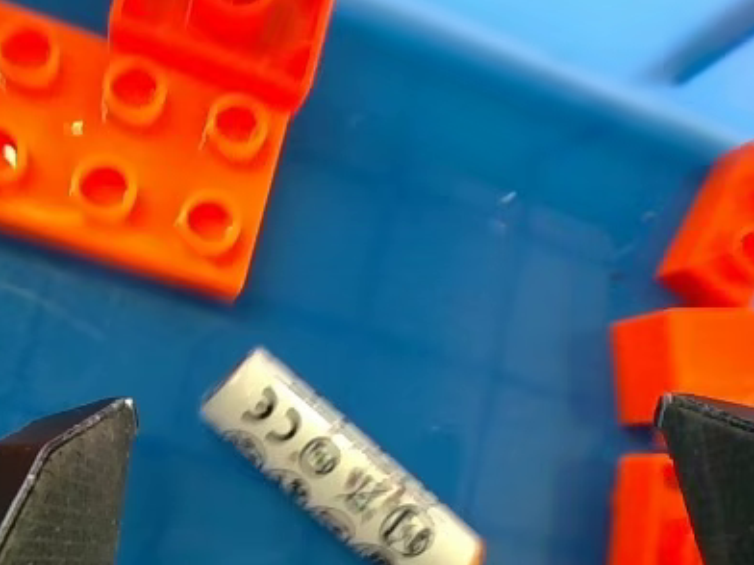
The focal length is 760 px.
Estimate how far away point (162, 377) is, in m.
0.119
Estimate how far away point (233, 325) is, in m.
0.122
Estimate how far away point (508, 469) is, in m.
0.133
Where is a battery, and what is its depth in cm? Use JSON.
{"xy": [339, 477], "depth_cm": 11.8}
